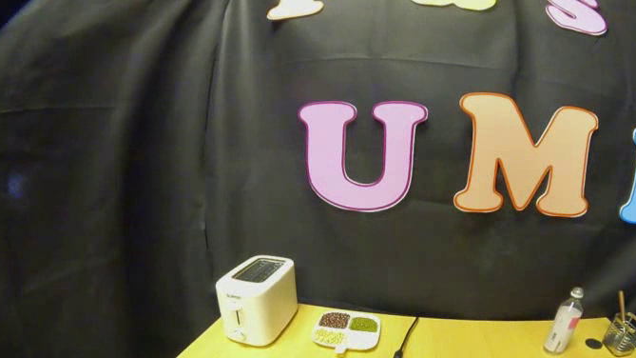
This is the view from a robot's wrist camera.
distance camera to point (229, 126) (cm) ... 81.3
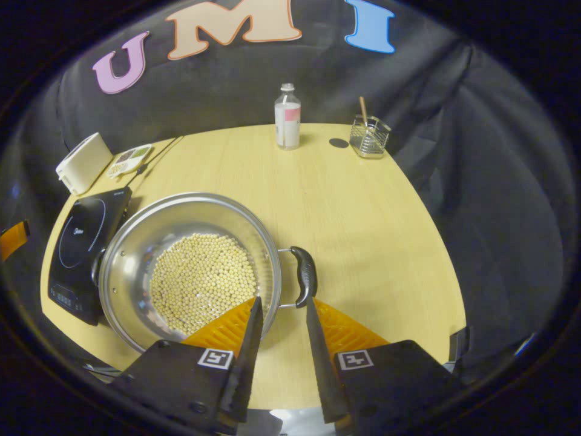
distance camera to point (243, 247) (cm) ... 29.2
